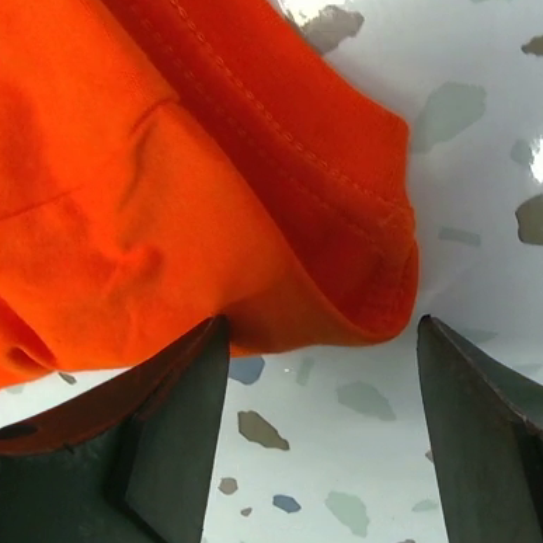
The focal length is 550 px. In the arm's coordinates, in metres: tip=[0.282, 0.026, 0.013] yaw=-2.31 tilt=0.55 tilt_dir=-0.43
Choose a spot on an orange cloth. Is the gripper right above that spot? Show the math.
Orange cloth: pixel (114, 157)
Going straight down, the gripper lands at: (321, 331)
Error right in the image ≈ -0.050 m
Error up in the image ≈ 0.047 m
Image right, in the arm's axes = (cos(yaw), sin(yaw)) = (cos(-2.31), sin(-2.31)) = (-0.674, -0.739)
Image up, in the arm's axes = (-sin(yaw), cos(yaw)) = (0.739, -0.674)
Move = error right × image right + error up × image up = -0.050 × (-0.674, -0.739) + 0.047 × (0.739, -0.674) = (0.068, 0.005) m
New position = tip + move = (0.282, 0.026) + (0.068, 0.005) = (0.350, 0.031) m
Length of the move = √(0.068² + 0.005²) = 0.068 m
Lined up (within 0.02 m)? 0.068 ≥ 0.02, so no
